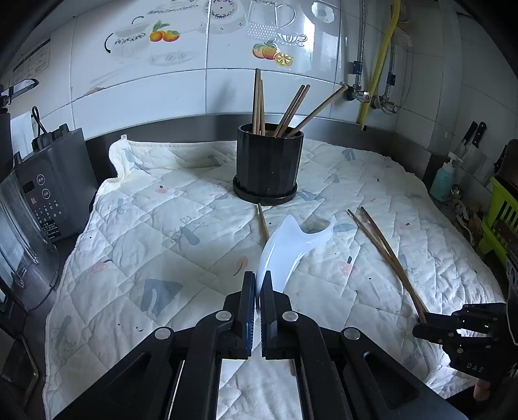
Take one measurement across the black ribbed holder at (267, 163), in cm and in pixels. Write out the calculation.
Actual span ≈ 9.5 cm
Edge pixels: (236, 161), (297, 169)
Span in pixels = √((297 − 236)² + (169 − 161)²) = 62 px
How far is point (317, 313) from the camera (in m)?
0.17
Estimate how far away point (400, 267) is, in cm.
20.7
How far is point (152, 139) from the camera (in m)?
0.34
